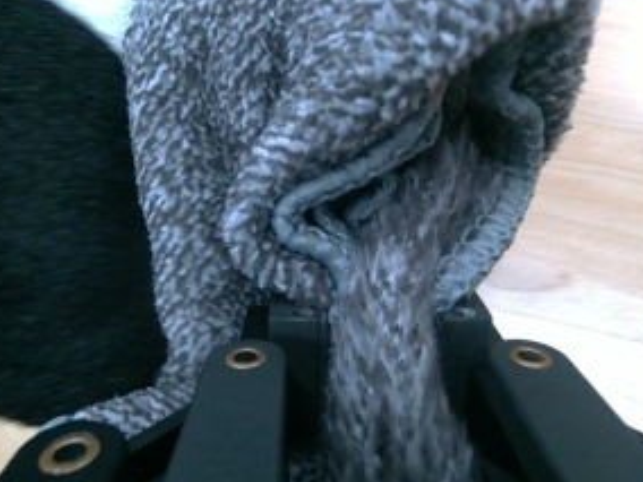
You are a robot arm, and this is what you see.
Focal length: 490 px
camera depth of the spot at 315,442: 7.9 cm
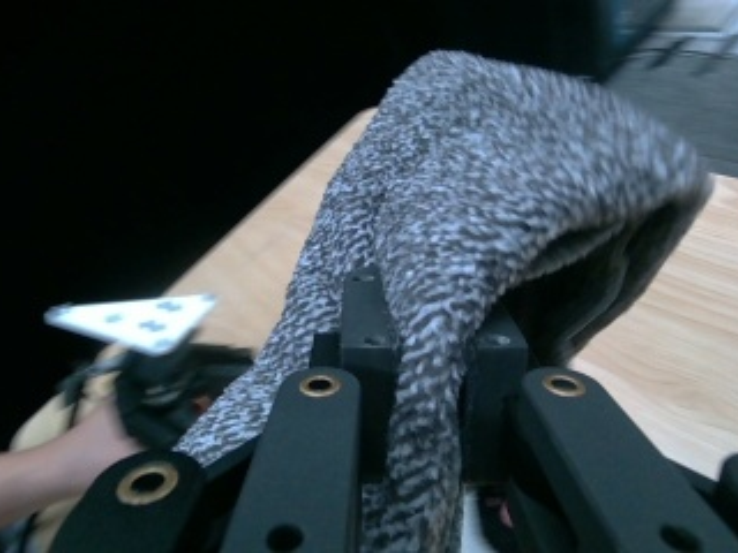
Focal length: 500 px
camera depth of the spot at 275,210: 62.2 cm
